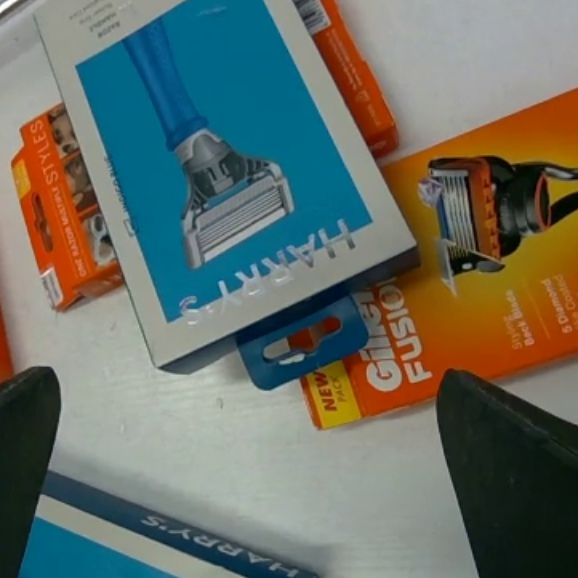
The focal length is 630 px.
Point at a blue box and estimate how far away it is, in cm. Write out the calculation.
Position in the image: (221, 136)
Endpoints: (94, 188), (331, 74)
Size in pixels = sqrt((331 - 94)^2 + (188 - 74)^2) = 263 px
True size: about 11.0 cm
Depth = focal length * true size / size in pixels = 630 * 11.0 / 263 = 26.3 cm
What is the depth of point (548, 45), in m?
0.282
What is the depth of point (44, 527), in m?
0.284
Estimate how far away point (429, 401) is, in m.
0.272
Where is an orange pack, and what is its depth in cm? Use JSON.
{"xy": [572, 232], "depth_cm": 24.3}
